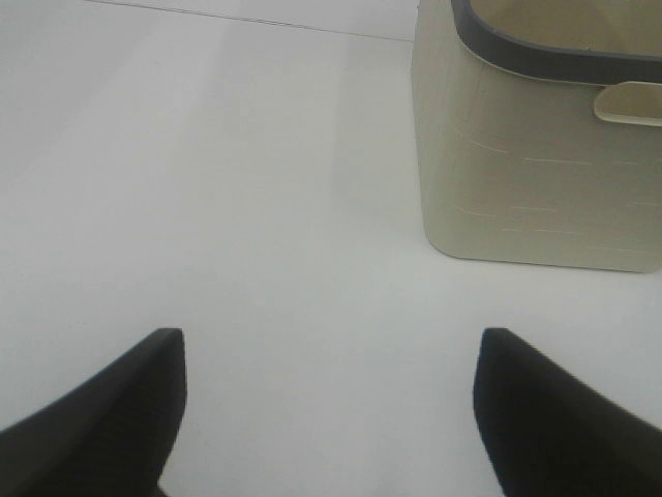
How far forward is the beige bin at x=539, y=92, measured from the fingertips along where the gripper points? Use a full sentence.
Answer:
In the gripper's forward direction, the gap from the tips to the beige bin at x=539, y=92 measures 21.4 cm.
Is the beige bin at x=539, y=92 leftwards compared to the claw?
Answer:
no
